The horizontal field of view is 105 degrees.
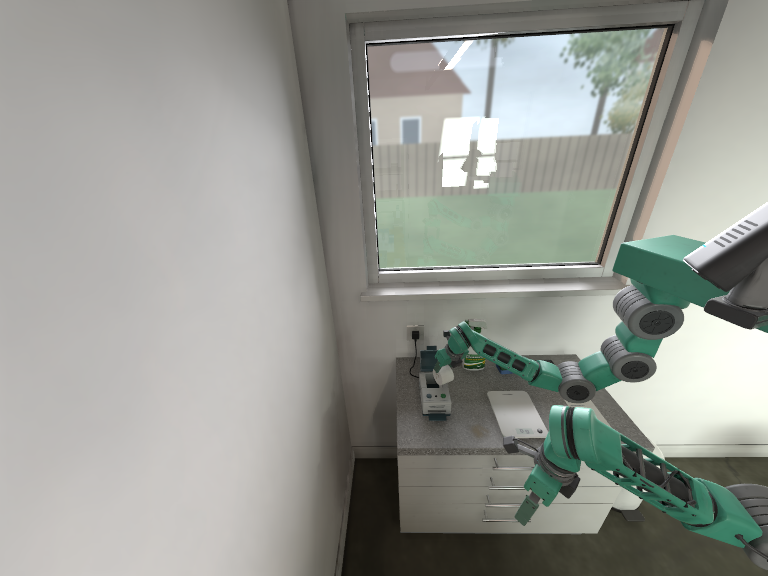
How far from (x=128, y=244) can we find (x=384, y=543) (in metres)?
1.766

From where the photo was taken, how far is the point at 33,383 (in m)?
0.249

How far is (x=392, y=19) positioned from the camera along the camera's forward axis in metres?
0.975

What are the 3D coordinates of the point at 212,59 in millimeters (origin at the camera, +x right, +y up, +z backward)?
(-299, 398, -513)

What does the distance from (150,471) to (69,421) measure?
13.4 cm

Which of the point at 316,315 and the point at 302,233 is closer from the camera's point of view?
the point at 302,233

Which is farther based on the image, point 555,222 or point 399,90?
point 555,222

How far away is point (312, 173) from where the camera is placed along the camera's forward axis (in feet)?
3.677

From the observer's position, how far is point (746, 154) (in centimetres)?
105.4

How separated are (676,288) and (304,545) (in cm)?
122.8

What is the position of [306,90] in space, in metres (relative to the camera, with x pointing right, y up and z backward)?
(-0.263, 0.671, -1.001)

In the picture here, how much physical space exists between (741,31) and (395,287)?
4.547ft

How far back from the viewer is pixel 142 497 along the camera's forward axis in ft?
1.151

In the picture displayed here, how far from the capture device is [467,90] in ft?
8.051

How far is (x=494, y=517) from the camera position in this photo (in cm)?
130.6

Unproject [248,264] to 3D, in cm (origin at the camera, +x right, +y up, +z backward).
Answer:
(-28.4, 4.9, -61.9)

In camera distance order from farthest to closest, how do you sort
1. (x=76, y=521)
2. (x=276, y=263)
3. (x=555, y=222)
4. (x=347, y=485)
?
(x=555, y=222), (x=347, y=485), (x=276, y=263), (x=76, y=521)

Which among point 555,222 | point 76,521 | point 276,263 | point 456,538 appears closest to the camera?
point 76,521

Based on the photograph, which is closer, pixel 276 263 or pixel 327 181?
pixel 276 263

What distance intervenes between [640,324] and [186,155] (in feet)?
3.458

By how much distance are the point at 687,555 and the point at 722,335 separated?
3.421ft

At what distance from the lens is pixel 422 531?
1376 mm

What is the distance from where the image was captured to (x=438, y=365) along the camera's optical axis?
111.8 centimetres
